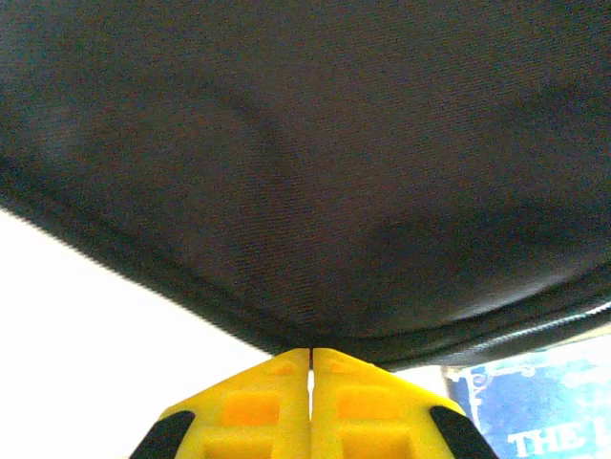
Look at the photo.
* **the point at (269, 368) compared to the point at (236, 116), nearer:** the point at (269, 368)
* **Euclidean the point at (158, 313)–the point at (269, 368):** 12.7 centimetres
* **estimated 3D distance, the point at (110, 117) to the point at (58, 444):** 17.7 centimetres
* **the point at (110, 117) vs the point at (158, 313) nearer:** the point at (110, 117)
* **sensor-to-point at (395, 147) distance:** 13.7 centimetres
